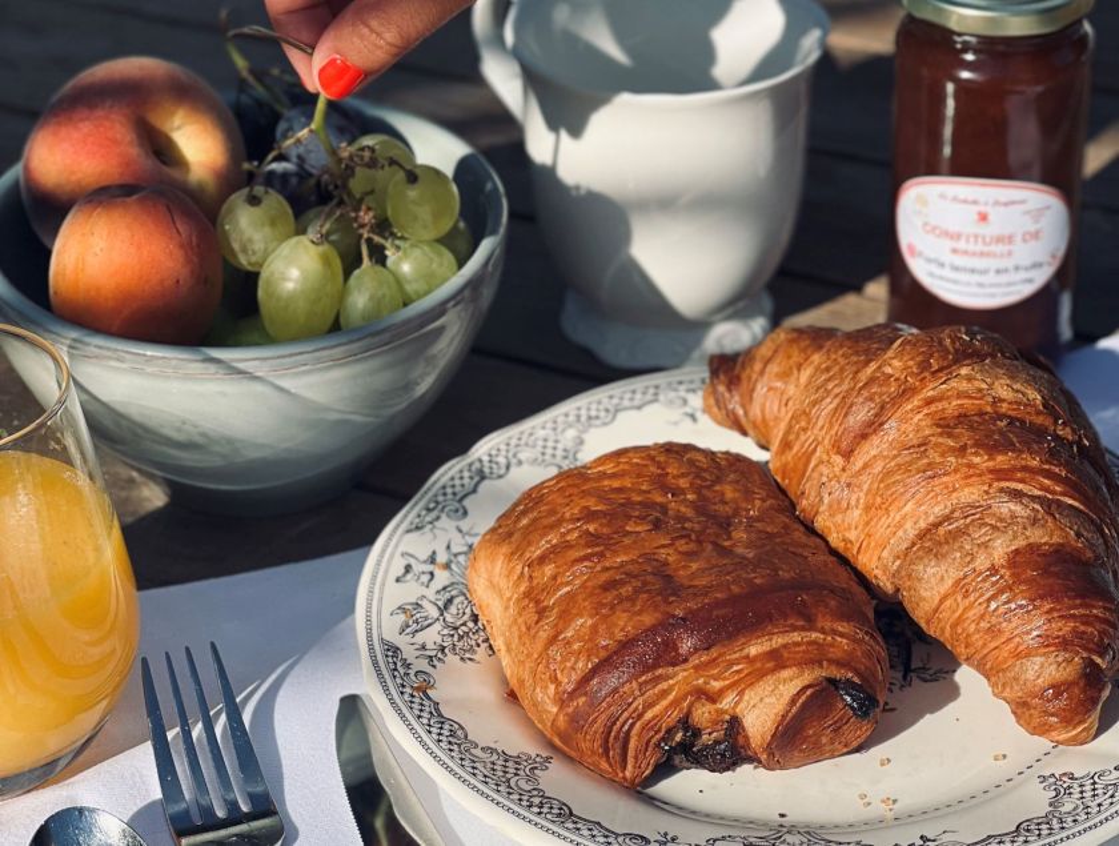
The grape cluster seen at (333, 235) and the green grape seen at (300, 289) sit about four centimetres from each other.
The span of the grape cluster seen at (333, 235) from edge to edge is nine centimetres.
Along its longest axis, the peach seen at (129, 139) measures six centimetres.
